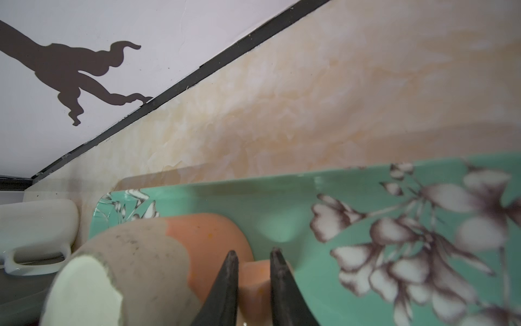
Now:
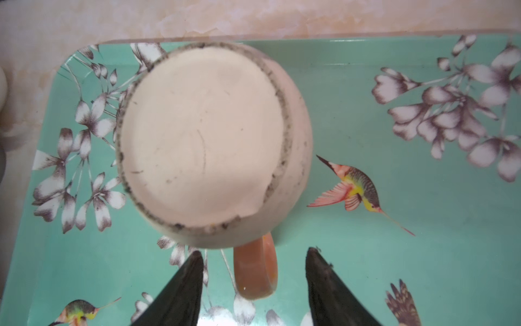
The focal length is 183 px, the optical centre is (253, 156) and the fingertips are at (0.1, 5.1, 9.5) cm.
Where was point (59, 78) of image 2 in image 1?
[93, 219]
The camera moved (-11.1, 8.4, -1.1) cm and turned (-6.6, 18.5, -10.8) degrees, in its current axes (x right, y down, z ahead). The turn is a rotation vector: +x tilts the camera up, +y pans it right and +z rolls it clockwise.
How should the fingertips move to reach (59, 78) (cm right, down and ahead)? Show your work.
In image 1: (93, 219)
Lens distortion: small
With the camera's turn undone = (93, 219) rotated by (6.6, -18.5, 10.8) degrees = (-64, 169)
Parallax in x = -64 - 59 = -123 px
Pixels from centre = -64 - 253 = -317 px
Depth = (focal length * move right - pixels from centre * move ahead) / parallax = (183 * (-11.1) - (-317) * (-1.1)) / (-123) = (-2031.3 - 348.7) / (-123) = -2380 / (-123) = 19.3 cm
Right of the camera ≈ -20.6 cm
Down from the camera ≈ -7.7 cm
Offset = (right, down, depth) - fingertips = (-20.6, -7.7, 19.3) - (0.1, 5.1, 9.5) = (-20.7, -12.8, 9.8) cm
Between the fingers? no
